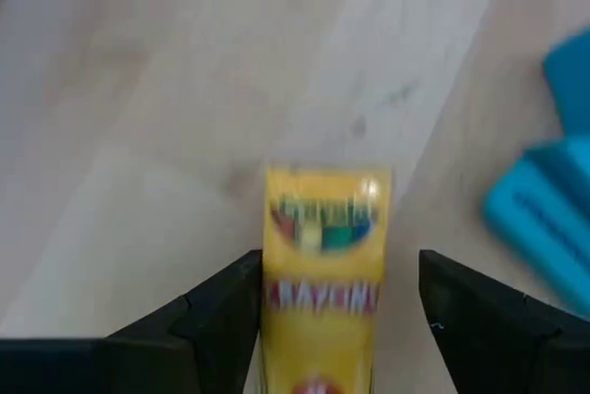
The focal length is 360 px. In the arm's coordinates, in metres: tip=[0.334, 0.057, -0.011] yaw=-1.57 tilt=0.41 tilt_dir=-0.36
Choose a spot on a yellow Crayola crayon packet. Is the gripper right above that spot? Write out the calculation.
Yellow Crayola crayon packet: pixel (327, 204)
Going straight down, the gripper lands at: (339, 261)
Error right in the picture ≈ -0.008 m
Error up in the picture ≈ 0.017 m
Picture right, in the arm's axes = (cos(yaw), sin(yaw)) = (cos(-1.57), sin(-1.57)) = (0.001, -1.000)
Picture up, in the arm's axes = (-sin(yaw), cos(yaw)) = (1.000, 0.001)
Move = error right × picture right + error up × picture up = -0.008 × (0.001, -1.000) + 0.017 × (1.000, 0.001) = (0.017, 0.008) m
Target = tip + move = (0.334, 0.057) + (0.017, 0.008) = (0.351, 0.065) m
Length of the move = √(0.017² + 0.008²) = 0.019 m
Lined up (within 0.02 m)? 0.019 < 0.02, so yes
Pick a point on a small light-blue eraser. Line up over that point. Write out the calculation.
Small light-blue eraser: pixel (533, 217)
Going straight down, the gripper lands at: (339, 261)
Error right in the picture ≈ 0.057 m
Error up in the picture ≈ 0.013 m
Picture right, in the arm's axes = (cos(yaw), sin(yaw)) = (cos(-1.57), sin(-1.57)) = (0.001, -1.000)
Picture up, in the arm's axes = (-sin(yaw), cos(yaw)) = (1.000, 0.001)
Move = error right × picture right + error up × picture up = 0.057 × (0.001, -1.000) + 0.013 × (1.000, 0.001) = (0.013, -0.057) m
Target = tip + move = (0.334, 0.057) + (0.013, -0.057) = (0.347, 0.000) m
Length of the move = √(0.013² + (-0.057)²) = 0.058 m
Already lined up (within 0.02 m)? 0.058 ≥ 0.02, so no
